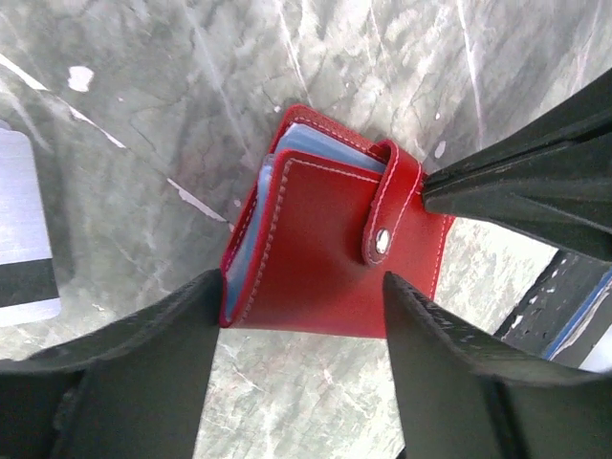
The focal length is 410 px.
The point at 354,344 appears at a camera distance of 20.5 cm.
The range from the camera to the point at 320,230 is 13.9 cm.
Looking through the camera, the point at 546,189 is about 14.4 cm away.
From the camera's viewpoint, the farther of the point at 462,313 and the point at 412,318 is the point at 462,313.
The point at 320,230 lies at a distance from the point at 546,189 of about 8.2 cm.
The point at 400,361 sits 11.0 cm from the camera.
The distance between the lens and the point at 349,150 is 14.9 cm.
